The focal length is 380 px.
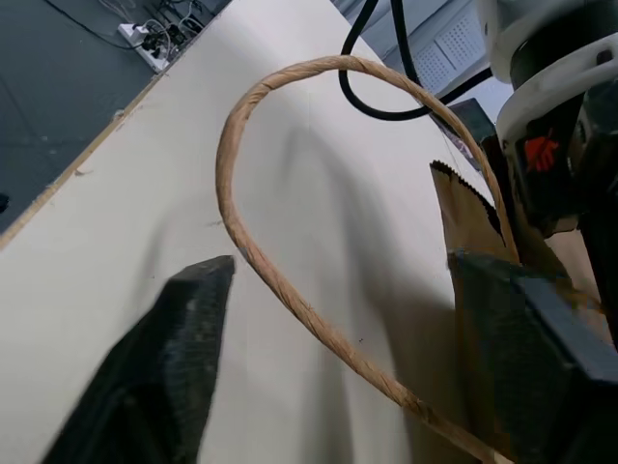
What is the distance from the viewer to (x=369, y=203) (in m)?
0.250

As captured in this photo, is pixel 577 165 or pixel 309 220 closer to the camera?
pixel 577 165

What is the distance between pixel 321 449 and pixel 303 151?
0.154 meters

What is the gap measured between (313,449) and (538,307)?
80mm

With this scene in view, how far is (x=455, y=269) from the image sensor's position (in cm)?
10.1

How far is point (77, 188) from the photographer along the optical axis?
108 mm

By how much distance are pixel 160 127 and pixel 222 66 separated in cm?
8.1

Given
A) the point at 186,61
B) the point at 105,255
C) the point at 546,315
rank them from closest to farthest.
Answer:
the point at 546,315, the point at 105,255, the point at 186,61

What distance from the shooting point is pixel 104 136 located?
12.5 cm

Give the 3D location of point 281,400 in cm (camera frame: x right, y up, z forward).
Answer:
(-0.6, -5.0, 11.2)

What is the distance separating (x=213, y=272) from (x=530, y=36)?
0.523ft

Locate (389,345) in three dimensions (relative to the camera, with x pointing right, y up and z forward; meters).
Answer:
(0.041, -0.053, 0.177)

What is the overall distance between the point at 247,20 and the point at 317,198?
0.513 feet

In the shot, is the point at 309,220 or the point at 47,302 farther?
the point at 309,220

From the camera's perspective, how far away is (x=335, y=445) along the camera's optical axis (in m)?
0.121

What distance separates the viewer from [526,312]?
0.069m

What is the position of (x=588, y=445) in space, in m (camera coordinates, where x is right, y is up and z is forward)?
(0.047, -0.035, 0.061)

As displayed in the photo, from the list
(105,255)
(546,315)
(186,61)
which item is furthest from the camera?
(186,61)

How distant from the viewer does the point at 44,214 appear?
0.097 m

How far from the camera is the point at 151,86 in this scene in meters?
0.155

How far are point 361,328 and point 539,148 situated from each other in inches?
3.90

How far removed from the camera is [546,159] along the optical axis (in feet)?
0.422

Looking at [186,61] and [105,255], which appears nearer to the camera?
[105,255]
